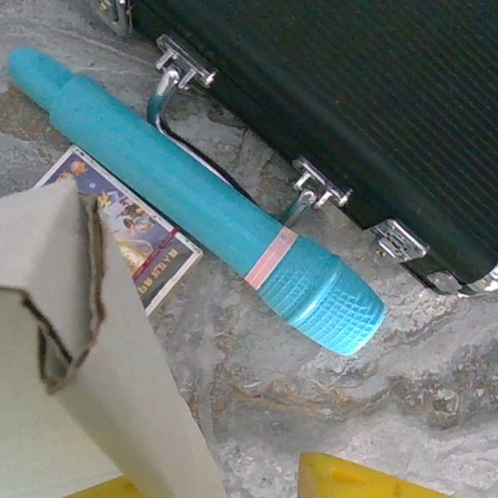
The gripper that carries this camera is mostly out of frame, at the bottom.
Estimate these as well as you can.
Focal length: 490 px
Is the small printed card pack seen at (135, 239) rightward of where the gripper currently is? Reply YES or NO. NO
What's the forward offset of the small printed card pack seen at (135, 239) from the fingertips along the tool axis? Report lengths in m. 0.174
